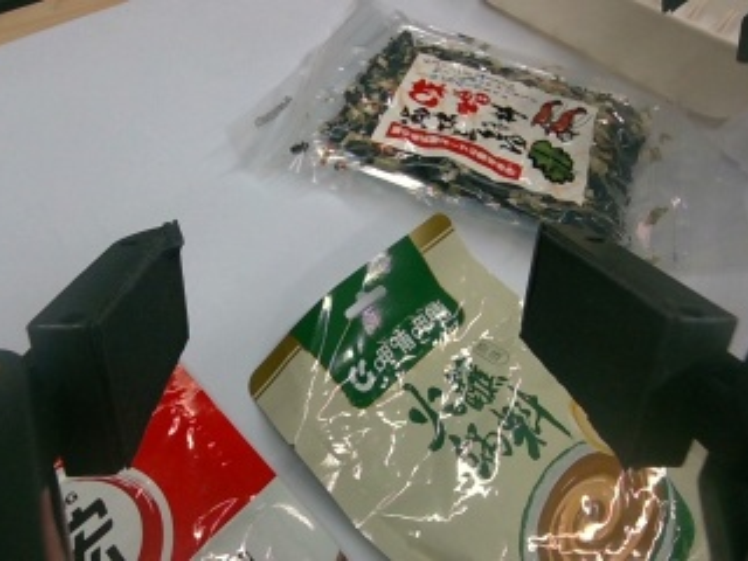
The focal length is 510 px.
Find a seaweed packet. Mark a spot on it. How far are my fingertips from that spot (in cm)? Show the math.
Where the fingertips would meet: pixel (370, 309), depth ≈ 11.2 cm
Seaweed packet: pixel (412, 108), depth ≈ 30.2 cm
Ahead = object depth − fingertip depth = 30.2 − 11.2 = 19.0 cm
Right of the fingertips ≈ 4.3 cm
Down from the fingertips ≈ -10.9 cm
Straight-line distance = √(ahead² + right² + down²) = √(19.0² + 4.3² + (-10.9)²) = 22.3 cm
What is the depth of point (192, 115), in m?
0.310
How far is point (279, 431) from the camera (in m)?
0.200
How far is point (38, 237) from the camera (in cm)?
25.1
